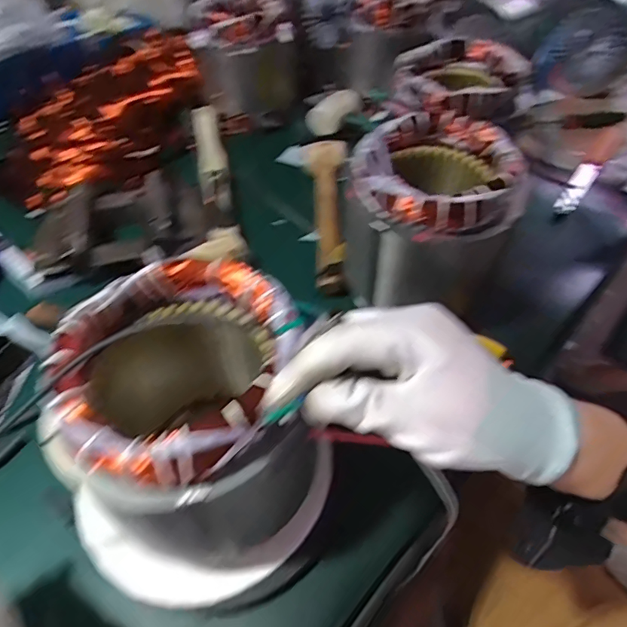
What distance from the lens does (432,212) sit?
14.68 inches

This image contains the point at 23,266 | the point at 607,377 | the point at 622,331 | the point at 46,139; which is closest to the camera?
the point at 23,266

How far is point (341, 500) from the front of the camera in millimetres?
367

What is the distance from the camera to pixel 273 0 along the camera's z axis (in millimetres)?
718

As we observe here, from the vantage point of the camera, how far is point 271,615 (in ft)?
1.10

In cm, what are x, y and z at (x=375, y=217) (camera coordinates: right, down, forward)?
(5.3, -8.2, 40.5)

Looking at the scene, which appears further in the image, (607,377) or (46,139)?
(607,377)

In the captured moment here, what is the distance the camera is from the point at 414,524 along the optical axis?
0.36 meters

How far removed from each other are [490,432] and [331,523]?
0.19 meters

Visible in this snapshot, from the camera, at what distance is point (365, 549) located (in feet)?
1.18

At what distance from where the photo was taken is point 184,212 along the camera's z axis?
23.22 inches

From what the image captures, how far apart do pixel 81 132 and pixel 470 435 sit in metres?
0.75

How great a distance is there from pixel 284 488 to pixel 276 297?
13.2cm

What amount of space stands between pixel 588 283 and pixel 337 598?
1.401ft

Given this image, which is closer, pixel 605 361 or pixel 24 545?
pixel 24 545

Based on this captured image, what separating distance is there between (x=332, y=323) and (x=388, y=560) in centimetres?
21.7

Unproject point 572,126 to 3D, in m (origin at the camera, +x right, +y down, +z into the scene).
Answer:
(0.408, -0.295, 0.751)

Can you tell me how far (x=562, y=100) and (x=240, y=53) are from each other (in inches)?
20.20

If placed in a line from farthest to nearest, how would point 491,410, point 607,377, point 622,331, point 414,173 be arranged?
point 607,377, point 622,331, point 414,173, point 491,410

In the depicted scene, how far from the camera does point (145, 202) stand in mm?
582

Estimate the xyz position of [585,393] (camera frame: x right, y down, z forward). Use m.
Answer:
(0.775, 0.228, 1.356)

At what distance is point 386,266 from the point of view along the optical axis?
0.43 m
